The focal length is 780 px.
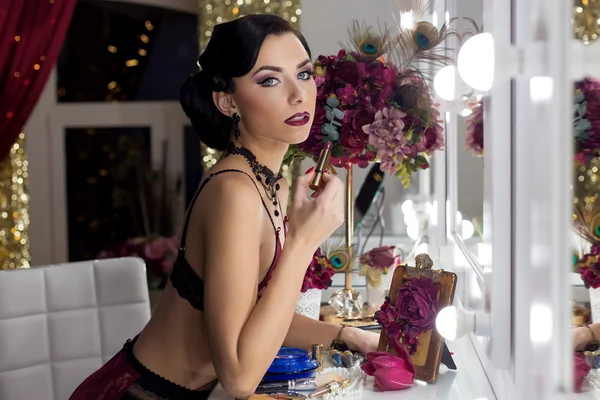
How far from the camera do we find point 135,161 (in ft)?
14.2

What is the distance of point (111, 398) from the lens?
56.1 inches

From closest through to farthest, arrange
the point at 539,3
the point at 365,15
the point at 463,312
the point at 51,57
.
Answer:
the point at 539,3, the point at 463,312, the point at 365,15, the point at 51,57

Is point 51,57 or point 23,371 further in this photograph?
point 51,57

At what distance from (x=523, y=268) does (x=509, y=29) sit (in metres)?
0.34

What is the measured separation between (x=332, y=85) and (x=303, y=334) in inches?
21.7

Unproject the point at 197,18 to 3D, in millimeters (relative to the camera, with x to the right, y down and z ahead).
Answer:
(-569, -1008, 4336)

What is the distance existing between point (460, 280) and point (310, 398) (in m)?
0.62

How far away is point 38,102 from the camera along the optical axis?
4.19 m

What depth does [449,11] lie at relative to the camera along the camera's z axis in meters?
1.82

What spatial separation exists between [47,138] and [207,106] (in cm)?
301

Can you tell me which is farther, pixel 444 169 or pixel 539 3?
pixel 444 169

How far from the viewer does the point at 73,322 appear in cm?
198

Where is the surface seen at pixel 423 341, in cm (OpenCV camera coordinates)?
(22, 25, 138)

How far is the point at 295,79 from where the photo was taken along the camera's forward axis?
4.52ft

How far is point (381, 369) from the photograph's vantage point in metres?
1.33

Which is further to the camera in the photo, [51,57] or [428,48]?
[51,57]

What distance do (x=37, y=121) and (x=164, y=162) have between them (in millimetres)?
707

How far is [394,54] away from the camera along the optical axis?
1.74 meters

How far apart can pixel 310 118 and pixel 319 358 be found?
0.44 m

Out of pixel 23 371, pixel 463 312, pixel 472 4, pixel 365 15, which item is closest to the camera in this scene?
pixel 463 312

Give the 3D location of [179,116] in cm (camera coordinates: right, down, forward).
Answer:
(-67, -47, 436)

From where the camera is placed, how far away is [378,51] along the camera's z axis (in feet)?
5.67
